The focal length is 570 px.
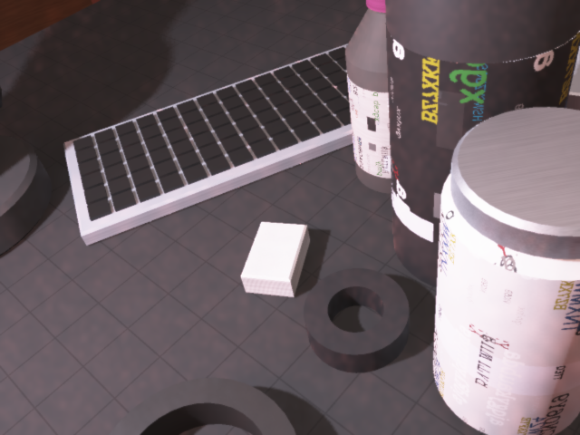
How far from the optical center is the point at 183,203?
1.411 ft

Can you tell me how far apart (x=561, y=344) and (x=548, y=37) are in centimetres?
12.2

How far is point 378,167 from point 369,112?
0.045 metres

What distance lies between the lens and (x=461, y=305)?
0.743 feet

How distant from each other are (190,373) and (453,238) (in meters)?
0.189

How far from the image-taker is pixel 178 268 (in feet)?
1.286

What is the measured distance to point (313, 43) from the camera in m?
0.590

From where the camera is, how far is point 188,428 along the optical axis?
12.01 inches

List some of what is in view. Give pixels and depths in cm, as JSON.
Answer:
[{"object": "keyboard", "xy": [208, 145], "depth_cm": 46.4}]

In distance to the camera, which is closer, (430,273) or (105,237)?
(430,273)

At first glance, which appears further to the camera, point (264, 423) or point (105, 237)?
point (105, 237)

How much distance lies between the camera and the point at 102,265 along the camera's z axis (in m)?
0.405

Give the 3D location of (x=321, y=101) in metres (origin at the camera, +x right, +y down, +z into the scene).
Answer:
(0.027, -0.100, 0.487)

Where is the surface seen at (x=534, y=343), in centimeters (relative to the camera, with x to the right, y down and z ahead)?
(9.2, 4.8, 21.4)

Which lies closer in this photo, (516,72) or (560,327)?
(560,327)

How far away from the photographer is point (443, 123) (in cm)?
26.3

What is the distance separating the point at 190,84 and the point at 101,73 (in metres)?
0.116

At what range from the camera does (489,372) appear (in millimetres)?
239
